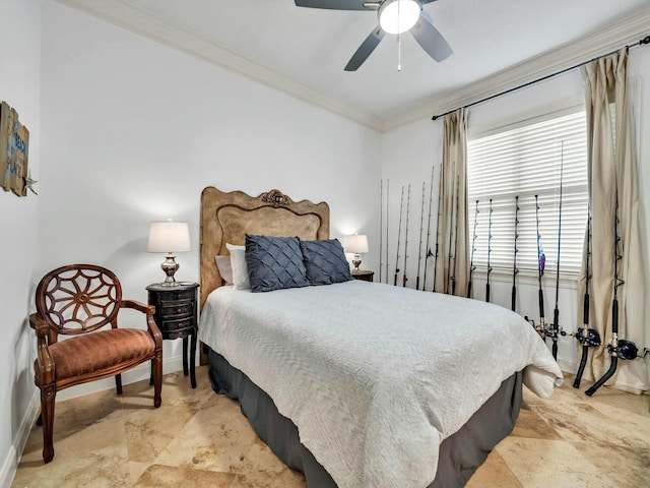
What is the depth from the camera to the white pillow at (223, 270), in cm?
255.9
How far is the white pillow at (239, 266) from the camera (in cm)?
235.7
